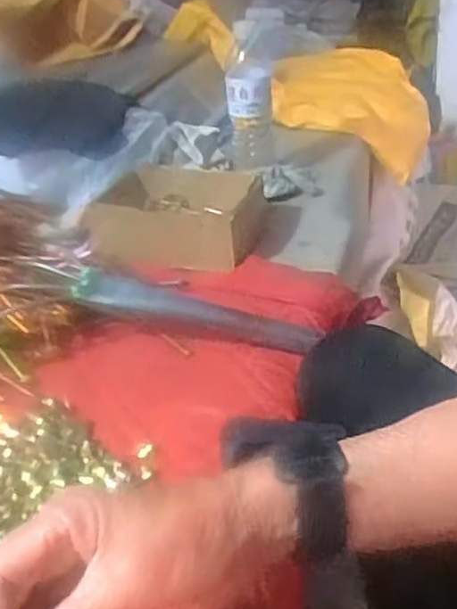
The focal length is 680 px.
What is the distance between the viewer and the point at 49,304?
656 mm

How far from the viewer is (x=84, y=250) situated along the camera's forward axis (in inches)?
32.28

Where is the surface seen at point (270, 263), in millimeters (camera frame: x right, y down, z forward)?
(48, -46, 760)

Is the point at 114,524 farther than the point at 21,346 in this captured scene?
No

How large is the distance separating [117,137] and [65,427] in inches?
19.22

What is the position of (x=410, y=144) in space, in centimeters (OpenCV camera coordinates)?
(33.2, -29.4, 120.8)

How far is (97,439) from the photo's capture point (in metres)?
0.56

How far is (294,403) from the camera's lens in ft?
1.87

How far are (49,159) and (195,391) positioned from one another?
491 millimetres

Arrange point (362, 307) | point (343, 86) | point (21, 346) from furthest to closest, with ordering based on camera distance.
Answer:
point (343, 86)
point (362, 307)
point (21, 346)

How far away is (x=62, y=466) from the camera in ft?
1.68

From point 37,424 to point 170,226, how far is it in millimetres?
282

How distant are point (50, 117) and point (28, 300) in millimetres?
349

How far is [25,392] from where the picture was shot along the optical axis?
2.002ft

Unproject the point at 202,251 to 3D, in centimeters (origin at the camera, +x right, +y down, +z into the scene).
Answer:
(-2.9, -6.0, 76.6)

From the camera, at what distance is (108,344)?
670 mm

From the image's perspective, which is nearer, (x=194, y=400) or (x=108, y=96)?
(x=194, y=400)

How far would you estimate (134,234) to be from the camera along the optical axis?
78.1 cm

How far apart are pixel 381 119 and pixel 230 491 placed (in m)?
1.01

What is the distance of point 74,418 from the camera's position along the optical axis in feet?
1.89

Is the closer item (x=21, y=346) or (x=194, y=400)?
(x=194, y=400)

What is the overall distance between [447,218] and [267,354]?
4.034ft

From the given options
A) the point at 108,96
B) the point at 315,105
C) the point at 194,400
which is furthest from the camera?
the point at 315,105
